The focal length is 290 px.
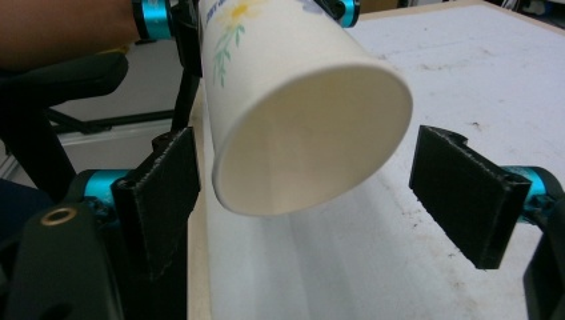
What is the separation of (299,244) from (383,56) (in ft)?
0.990

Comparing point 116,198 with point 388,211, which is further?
point 388,211

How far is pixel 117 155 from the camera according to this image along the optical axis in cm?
132.0

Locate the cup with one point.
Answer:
(300, 100)

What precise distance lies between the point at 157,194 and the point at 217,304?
0.122 m

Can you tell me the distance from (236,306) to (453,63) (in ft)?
1.236

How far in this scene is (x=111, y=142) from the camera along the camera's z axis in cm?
140.0

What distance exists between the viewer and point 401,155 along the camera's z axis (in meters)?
0.250

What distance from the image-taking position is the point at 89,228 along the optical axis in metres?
0.062

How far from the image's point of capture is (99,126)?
1.481m

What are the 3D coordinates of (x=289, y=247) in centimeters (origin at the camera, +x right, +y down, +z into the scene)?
(0.6, 5.9, 19.6)

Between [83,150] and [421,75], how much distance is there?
1514 mm

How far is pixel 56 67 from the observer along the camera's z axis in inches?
13.58

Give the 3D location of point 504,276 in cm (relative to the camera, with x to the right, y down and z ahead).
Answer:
(13.3, 7.0, 17.1)

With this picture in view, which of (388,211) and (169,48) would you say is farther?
(169,48)

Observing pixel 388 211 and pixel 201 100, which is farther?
pixel 201 100

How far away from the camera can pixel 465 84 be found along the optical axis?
0.326 metres

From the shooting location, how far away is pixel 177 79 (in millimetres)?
1797
